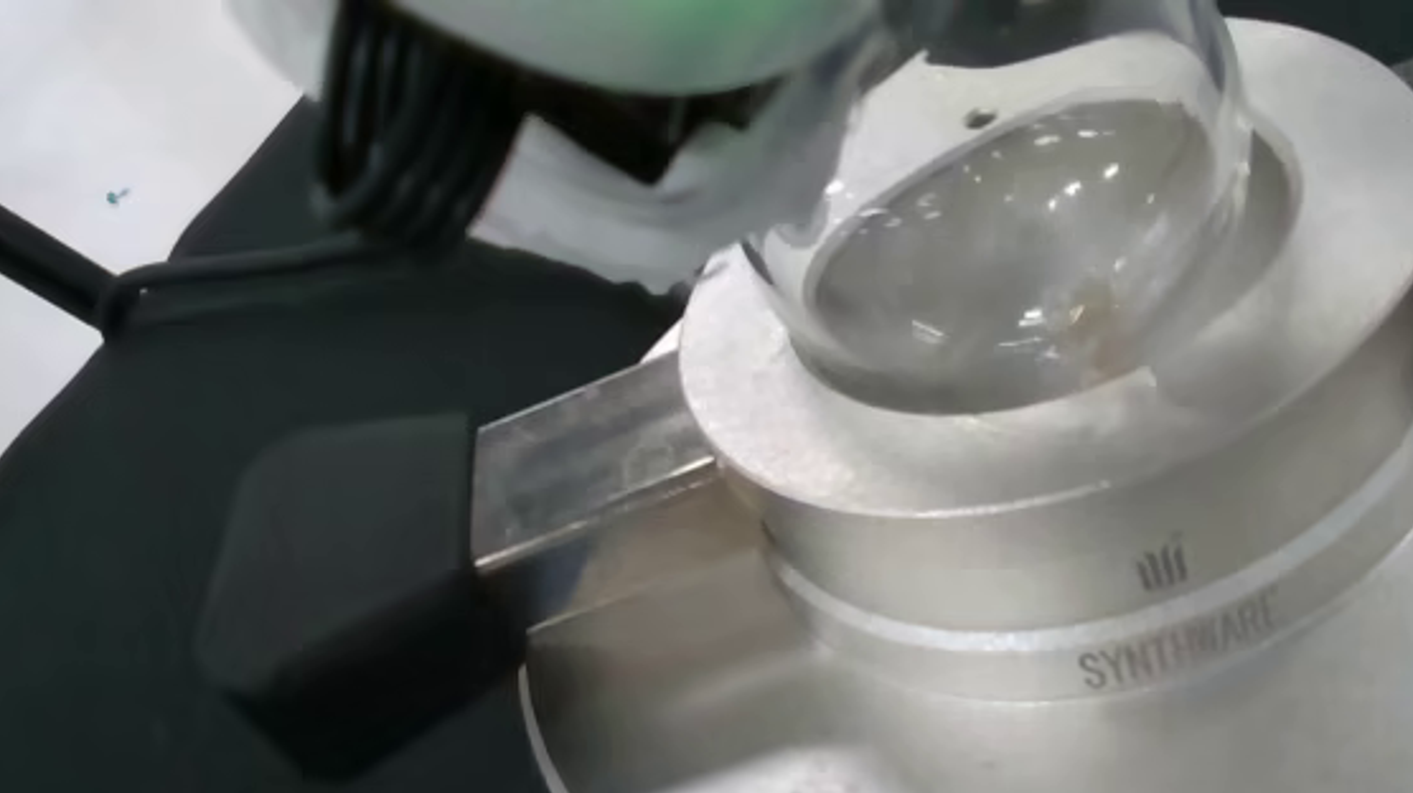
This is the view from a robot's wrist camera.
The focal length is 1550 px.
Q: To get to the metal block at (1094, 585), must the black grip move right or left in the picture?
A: right
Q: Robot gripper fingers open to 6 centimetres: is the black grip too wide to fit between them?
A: no
